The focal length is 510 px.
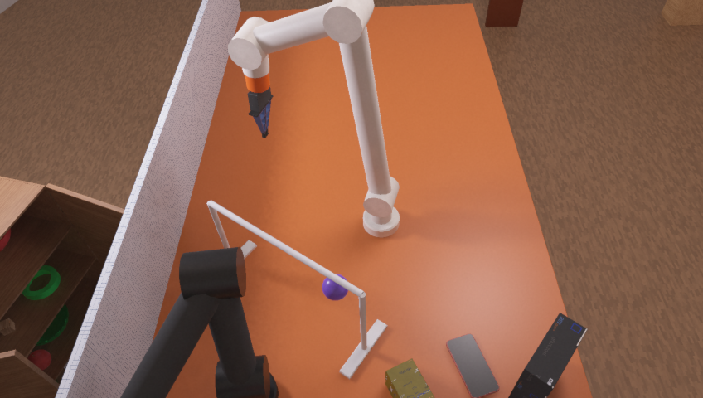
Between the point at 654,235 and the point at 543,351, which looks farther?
the point at 654,235

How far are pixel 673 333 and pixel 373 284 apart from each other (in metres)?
1.375

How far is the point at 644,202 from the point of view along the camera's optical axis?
94.19 inches

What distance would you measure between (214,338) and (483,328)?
0.648m

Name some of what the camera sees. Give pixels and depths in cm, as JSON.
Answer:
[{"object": "ball", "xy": [334, 289], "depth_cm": 105.8}, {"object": "phone", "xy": [472, 366], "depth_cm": 117.9}, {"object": "box", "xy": [550, 359], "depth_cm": 98.5}]

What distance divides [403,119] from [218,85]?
2.294ft

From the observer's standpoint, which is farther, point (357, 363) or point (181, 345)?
point (357, 363)

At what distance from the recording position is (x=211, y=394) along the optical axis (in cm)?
116.7

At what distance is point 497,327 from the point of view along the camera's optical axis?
49.19 inches

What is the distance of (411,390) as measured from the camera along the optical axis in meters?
1.081

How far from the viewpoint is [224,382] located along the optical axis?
1037mm

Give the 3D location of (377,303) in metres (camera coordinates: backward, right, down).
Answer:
(-1.304, 0.067, 0.266)

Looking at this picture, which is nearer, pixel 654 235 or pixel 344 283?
pixel 344 283

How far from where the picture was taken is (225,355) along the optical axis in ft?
3.246

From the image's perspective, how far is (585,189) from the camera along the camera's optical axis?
2.458 m

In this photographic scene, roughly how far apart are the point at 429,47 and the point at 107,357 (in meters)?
1.580

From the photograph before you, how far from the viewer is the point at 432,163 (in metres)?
1.617

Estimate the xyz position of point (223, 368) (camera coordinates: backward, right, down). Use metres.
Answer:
(-1.024, -0.257, 0.340)
